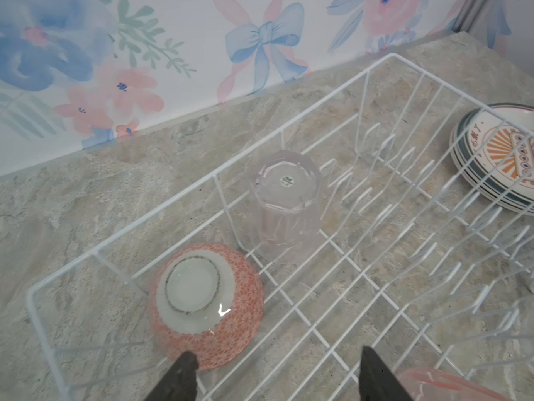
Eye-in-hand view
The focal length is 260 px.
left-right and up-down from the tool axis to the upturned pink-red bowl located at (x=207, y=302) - 5 centimeters left, 7 centimeters down
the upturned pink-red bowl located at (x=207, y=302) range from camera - 22 centimeters
